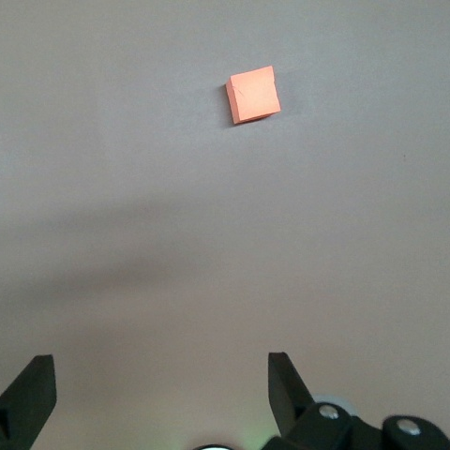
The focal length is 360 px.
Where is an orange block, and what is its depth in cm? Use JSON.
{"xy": [251, 89], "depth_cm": 51.3}
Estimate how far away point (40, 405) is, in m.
0.14
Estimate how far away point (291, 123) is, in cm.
56.8
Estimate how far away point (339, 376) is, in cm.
65.9
